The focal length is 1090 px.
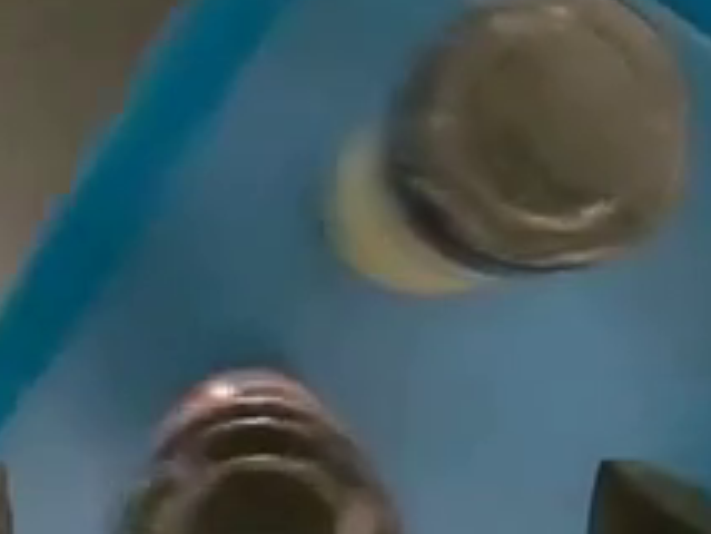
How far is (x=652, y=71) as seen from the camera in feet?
0.552

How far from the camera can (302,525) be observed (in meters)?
0.155

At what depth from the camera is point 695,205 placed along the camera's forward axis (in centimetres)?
28.2

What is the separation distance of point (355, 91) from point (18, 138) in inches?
3.28

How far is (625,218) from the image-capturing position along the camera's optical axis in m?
0.167

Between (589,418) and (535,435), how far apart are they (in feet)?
0.046

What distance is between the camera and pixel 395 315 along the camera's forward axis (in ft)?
0.887

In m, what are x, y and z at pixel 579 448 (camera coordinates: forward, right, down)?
(0.275, 0.054, 0.045)

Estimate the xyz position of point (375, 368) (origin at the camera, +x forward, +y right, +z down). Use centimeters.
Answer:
(26.9, 0.4, 2.5)

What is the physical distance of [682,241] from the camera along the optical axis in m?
0.281

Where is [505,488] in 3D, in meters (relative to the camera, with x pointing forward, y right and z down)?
(0.272, 0.036, 0.055)

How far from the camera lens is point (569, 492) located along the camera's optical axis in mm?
274

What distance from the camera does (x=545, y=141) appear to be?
165 mm

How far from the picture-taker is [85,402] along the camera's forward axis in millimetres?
259

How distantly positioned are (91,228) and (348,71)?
0.254 feet
